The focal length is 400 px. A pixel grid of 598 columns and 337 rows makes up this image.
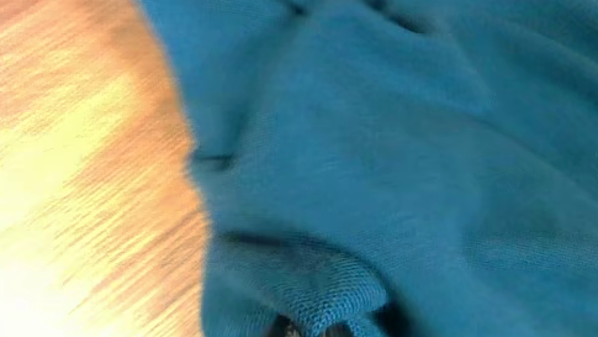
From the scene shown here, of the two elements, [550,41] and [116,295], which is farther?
[550,41]

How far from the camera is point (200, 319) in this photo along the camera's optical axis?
0.19m

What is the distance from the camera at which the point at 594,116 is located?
0.735 feet

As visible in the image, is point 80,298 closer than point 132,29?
Yes

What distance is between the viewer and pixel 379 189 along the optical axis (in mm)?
197

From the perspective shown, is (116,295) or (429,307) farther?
(116,295)

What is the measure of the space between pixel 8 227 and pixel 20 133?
0.156 feet

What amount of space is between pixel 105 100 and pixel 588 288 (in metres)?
0.27

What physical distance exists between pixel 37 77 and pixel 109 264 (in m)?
0.11

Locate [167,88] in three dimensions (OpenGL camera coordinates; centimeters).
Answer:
(-7.1, 4.3, -22.1)

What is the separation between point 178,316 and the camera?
0.641 ft

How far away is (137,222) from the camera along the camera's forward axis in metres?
0.20

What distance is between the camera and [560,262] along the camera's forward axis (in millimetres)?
190

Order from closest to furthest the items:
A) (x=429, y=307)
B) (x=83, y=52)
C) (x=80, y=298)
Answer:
(x=429, y=307) < (x=80, y=298) < (x=83, y=52)

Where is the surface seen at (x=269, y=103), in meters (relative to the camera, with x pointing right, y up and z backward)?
(-0.015, 0.033, -0.202)

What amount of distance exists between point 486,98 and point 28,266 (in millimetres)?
254

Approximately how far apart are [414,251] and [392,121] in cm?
7.0

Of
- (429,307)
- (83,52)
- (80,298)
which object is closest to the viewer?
(429,307)

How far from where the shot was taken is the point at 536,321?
0.604 feet

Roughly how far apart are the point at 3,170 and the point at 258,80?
0.14 metres

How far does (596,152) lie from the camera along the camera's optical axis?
21.9 centimetres

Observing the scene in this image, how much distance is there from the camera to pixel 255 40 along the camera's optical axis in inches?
8.51

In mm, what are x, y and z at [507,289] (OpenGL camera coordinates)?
(102, -59, -189)
